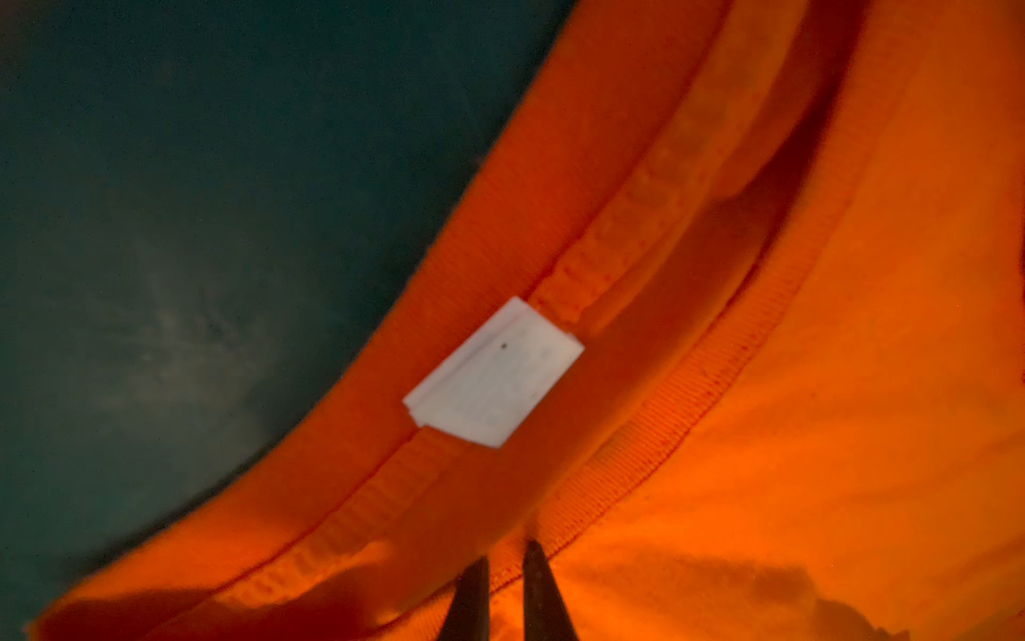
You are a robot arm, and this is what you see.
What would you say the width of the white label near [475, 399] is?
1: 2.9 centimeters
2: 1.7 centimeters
1: 2.9 centimeters

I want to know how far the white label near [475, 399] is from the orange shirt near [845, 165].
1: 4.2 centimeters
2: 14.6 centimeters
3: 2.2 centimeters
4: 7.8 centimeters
4: 7.8 centimeters

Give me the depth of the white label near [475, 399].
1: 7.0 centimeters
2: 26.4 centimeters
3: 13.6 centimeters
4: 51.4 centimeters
1: 7.0 centimeters

